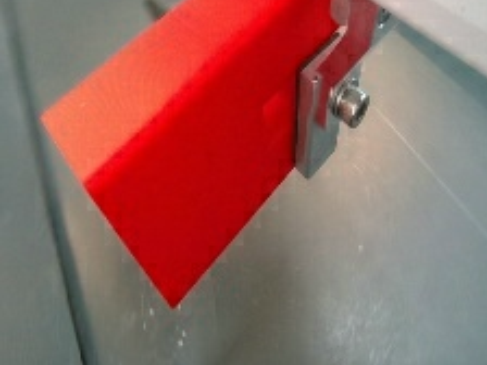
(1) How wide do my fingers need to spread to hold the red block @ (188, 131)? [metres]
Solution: 0.087 m
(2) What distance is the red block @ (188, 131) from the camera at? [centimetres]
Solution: 9.3 cm
